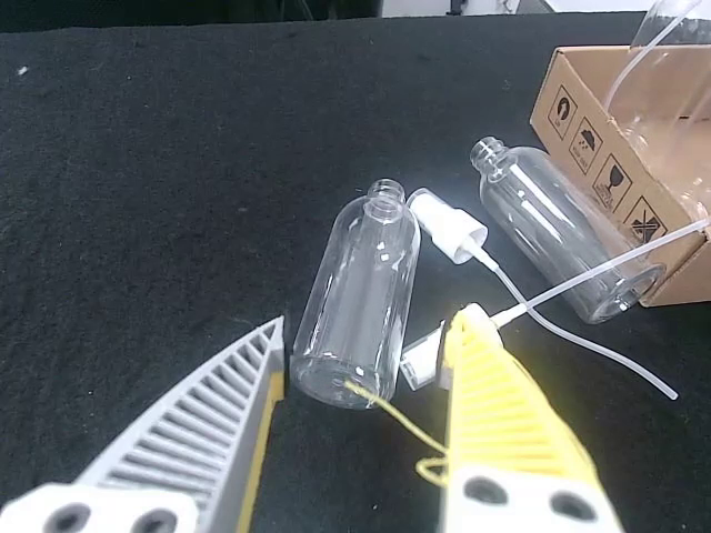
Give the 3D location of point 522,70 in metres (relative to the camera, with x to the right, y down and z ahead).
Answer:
(0.151, -0.157, 0.421)

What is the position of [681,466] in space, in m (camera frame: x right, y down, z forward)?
(0.139, 0.085, 0.206)

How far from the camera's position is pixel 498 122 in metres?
0.370

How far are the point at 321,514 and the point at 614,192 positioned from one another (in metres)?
0.220

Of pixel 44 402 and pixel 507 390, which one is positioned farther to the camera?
pixel 44 402

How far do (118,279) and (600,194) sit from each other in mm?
268

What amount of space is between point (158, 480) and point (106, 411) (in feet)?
0.536

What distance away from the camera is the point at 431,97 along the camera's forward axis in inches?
15.44

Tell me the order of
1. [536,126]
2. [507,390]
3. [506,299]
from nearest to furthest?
[507,390] < [506,299] < [536,126]

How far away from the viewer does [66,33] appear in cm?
44.7

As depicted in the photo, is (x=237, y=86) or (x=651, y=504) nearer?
(x=651, y=504)

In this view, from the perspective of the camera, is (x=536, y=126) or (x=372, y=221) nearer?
(x=372, y=221)

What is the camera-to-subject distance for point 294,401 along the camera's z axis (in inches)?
8.75

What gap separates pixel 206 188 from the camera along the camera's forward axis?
0.316 m

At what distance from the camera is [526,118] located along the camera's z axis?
37.5 cm

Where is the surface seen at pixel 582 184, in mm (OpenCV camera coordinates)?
(145, -44, 304)

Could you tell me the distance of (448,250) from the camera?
263 mm

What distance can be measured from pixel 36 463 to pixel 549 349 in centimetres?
22.8

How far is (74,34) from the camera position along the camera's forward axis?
1.463ft

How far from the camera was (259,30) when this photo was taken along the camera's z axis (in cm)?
45.7

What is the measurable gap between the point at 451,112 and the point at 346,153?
0.095 metres

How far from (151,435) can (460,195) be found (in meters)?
0.265

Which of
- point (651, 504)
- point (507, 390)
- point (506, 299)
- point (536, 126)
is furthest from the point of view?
point (536, 126)
